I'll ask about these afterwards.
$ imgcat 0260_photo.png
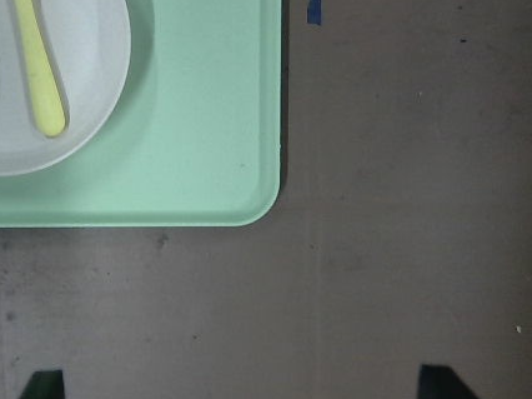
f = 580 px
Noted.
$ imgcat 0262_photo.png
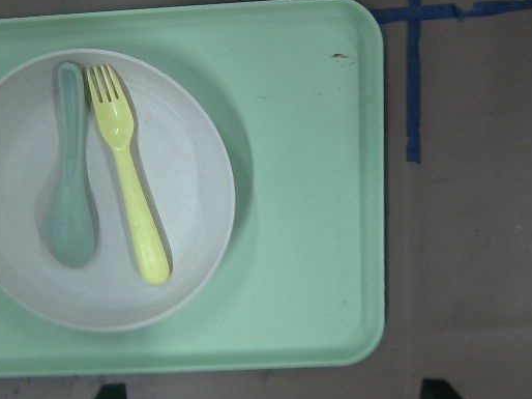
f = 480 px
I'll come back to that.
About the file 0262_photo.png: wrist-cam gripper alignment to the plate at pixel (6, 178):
Left 182 mm and up 69 mm.
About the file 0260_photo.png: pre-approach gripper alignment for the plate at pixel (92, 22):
Left 91 mm and up 142 mm.
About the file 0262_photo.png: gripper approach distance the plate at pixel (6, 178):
199 mm.
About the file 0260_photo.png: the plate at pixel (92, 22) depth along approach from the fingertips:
283 mm.
